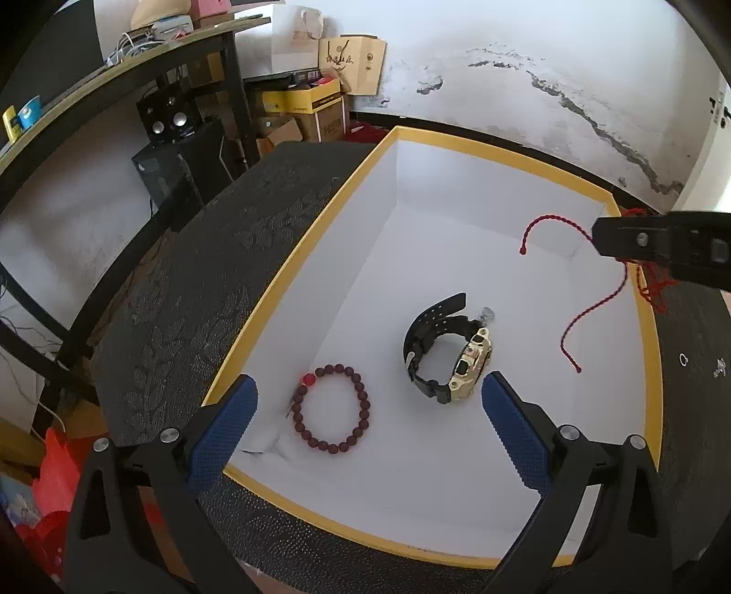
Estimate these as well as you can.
Of the surface at (x=373, y=271) and the surface at (x=540, y=435), nearest the camera position is the surface at (x=540, y=435).
Of the surface at (x=331, y=235) and the surface at (x=389, y=170), nearest the camera position is the surface at (x=331, y=235).
Of the surface at (x=342, y=401) and the surface at (x=197, y=128), nearest the camera position is the surface at (x=342, y=401).
Measured from the camera, the surface at (x=394, y=393) is 8.2 inches away.
Between the surface at (x=342, y=401) and the surface at (x=197, y=128), the distance is 38.1 inches.
